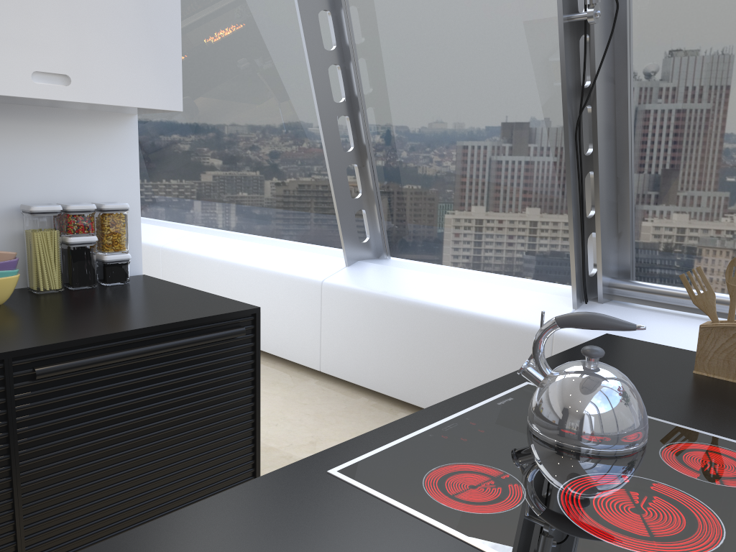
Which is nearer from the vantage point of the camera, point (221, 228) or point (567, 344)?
point (567, 344)

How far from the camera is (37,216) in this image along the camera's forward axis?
7.31 ft

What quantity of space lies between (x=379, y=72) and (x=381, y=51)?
121 millimetres

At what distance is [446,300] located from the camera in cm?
335

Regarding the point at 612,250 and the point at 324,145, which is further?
the point at 324,145

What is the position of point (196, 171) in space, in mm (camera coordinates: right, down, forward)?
(-1454, -887, 5406)

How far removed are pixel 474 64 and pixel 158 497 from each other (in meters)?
2.46

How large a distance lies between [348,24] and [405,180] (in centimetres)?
95

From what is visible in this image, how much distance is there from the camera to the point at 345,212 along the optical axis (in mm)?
3947

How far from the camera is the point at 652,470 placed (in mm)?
1066

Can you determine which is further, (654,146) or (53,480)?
(654,146)

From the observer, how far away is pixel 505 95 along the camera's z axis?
3172mm

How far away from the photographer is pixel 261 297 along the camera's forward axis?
171 inches

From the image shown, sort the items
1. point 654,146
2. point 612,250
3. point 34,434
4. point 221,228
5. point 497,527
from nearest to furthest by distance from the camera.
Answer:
point 497,527 < point 34,434 < point 654,146 < point 612,250 < point 221,228

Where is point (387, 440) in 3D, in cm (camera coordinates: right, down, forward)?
(4, 30, 116)

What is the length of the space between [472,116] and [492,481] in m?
2.64

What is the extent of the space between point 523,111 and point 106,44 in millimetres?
1926

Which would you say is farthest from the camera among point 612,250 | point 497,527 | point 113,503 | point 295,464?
point 612,250

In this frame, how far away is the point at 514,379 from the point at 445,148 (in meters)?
2.26

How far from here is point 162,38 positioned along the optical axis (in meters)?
2.28

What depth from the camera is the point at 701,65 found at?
2.54m

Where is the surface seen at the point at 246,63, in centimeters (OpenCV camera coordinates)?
(-84, -147, 442)

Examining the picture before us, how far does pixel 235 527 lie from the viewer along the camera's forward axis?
87 centimetres
